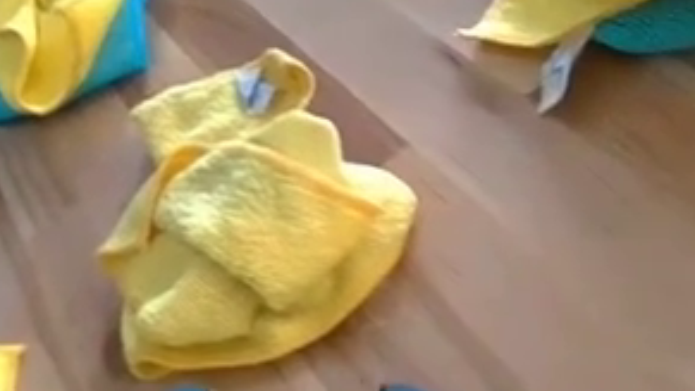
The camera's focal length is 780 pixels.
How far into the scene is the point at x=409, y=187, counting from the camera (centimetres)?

32.2

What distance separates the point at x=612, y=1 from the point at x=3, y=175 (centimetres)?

33.1

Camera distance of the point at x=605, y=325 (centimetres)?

26.0

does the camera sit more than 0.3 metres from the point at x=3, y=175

yep

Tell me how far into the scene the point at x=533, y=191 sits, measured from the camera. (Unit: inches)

11.8

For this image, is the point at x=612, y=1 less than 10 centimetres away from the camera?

nope

